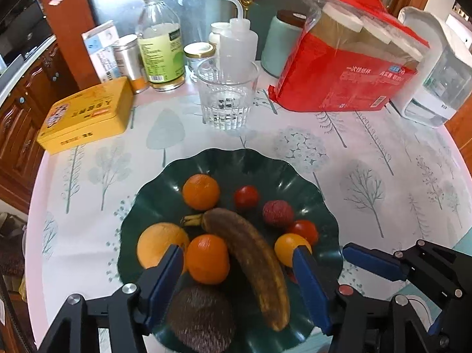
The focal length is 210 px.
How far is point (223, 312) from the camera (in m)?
0.148
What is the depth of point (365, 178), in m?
0.272
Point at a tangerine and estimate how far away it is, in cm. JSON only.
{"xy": [207, 259], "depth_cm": 16.7}
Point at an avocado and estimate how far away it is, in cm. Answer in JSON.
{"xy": [202, 321], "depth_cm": 13.7}
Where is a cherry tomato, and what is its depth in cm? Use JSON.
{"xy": [246, 196], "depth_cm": 21.8}
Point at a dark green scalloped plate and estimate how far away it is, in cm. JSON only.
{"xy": [328, 234], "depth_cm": 21.3}
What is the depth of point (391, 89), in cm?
26.6
